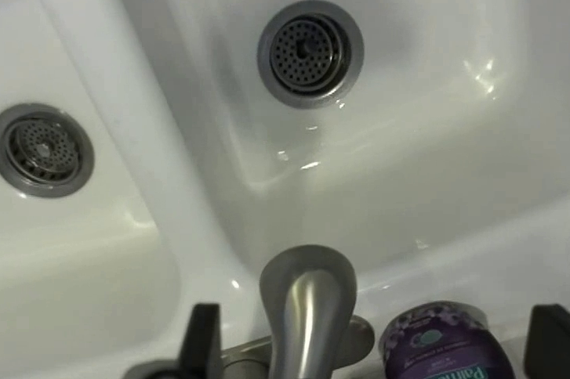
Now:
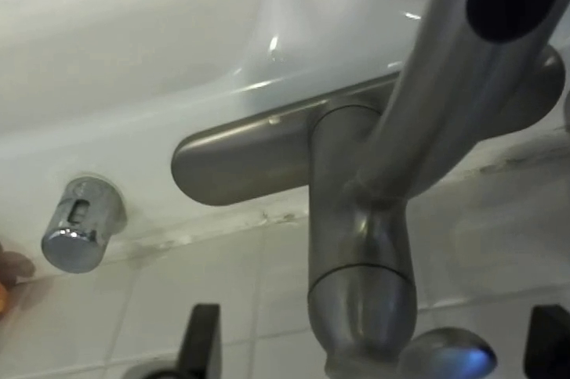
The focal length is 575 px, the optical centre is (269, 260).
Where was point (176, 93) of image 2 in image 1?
[123, 352]
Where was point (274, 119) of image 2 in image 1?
hidden
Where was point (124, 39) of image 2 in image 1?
[76, 295]
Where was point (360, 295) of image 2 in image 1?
out of view
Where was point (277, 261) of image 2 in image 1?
out of view
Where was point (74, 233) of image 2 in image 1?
out of view
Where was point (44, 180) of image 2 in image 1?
out of view
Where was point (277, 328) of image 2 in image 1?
out of view
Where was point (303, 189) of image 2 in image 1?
out of view
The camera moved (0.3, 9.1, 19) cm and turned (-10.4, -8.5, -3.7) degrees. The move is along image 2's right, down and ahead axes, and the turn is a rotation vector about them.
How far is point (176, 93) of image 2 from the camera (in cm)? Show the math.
Match in image 1: (123, 352)
Lens distortion: small
Corrected for the turn = (123, 352) rotated by (10.4, 8.5, 3.7) degrees = (210, 239)
Disparity in y = 239 − 93 = 146 px
Pixels from centre = 239 − 260 = -21 px
Depth = (focal length × move down − pixels from centre × move ahead) / disparity = (575 × 9.1 − (-21) × 19) / 146 = (5232.5 − (-399)) / 146 = 5631.5 / 146 = 38.6 cm
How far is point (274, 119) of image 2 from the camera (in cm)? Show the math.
Match in image 1: hidden, so can't triangulate
Depth by eye ≈ 37.6 cm
